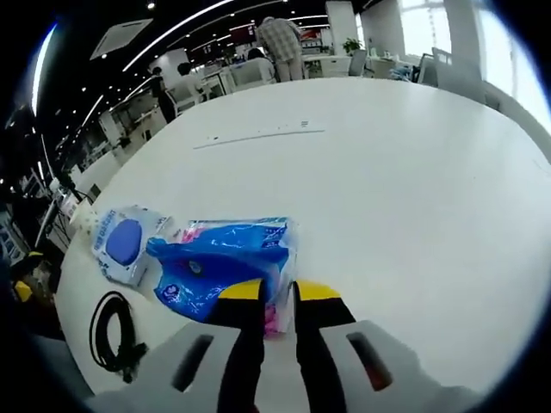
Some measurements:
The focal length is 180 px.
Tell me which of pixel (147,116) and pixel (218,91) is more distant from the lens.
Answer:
Pixel (147,116).
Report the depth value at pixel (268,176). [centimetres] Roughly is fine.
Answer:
23 cm.
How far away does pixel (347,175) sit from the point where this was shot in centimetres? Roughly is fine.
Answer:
20 cm.
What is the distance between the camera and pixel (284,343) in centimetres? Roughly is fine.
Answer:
10 cm.
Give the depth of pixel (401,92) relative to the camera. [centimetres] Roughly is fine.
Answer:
43 cm.
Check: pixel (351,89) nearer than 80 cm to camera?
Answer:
Yes.
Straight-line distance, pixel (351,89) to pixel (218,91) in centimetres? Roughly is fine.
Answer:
320 cm.
